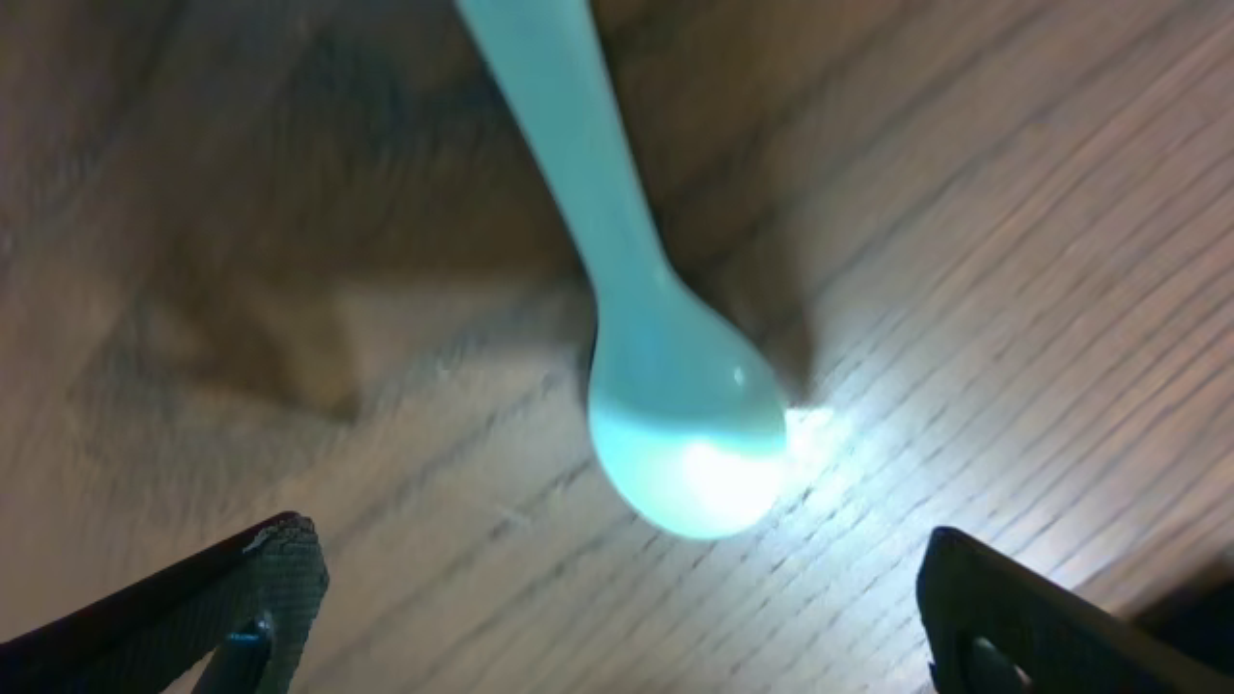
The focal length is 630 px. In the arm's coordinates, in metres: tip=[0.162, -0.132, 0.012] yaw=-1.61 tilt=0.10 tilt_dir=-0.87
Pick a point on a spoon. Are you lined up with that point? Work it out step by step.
Spoon: pixel (683, 392)
Spot straight below the gripper: (600, 472)
Error right in the image ≈ 0.013 m
Error up in the image ≈ 0.021 m
Image right, in the arm's axes = (cos(yaw), sin(yaw)) = (cos(-1.61), sin(-1.61)) = (-0.039, -0.999)
Image up, in the arm's axes = (-sin(yaw), cos(yaw)) = (0.999, -0.039)
Move = error right × image right + error up × image up = 0.013 × (-0.039, -0.999) + 0.021 × (0.999, -0.039) = (0.020, -0.014) m
Target = tip + move = (0.162, -0.132) + (0.020, -0.014) = (0.182, -0.146) m
Distance to move = √(0.020² + (-0.014)²) = 0.024 m
Lined up (within 0.02 m)? 0.024 ≥ 0.02, so no
